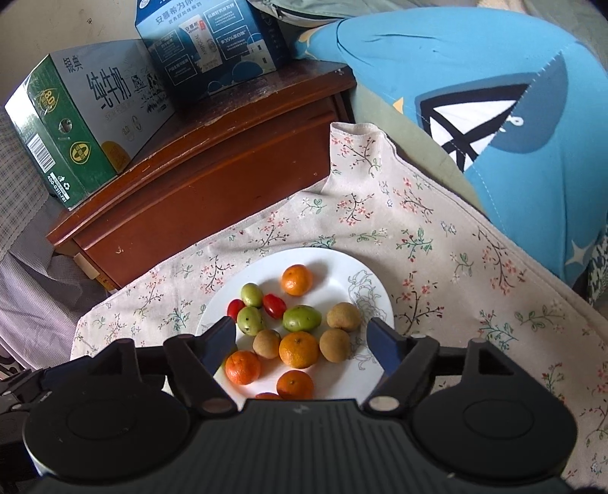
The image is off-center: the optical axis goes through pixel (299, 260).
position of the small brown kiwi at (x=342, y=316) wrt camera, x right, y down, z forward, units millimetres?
(37, 52, 236)
